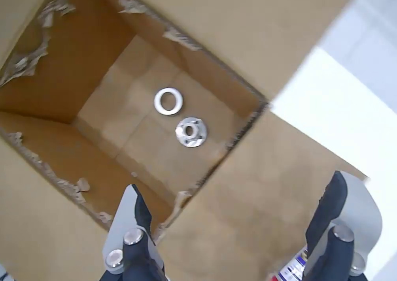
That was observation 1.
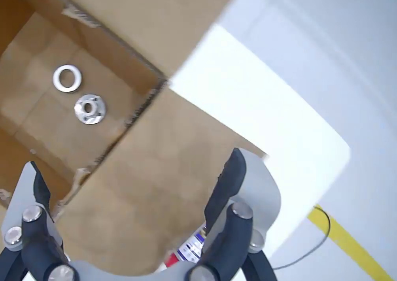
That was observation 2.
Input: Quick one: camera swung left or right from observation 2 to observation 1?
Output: left
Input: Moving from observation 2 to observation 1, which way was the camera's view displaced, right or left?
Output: left
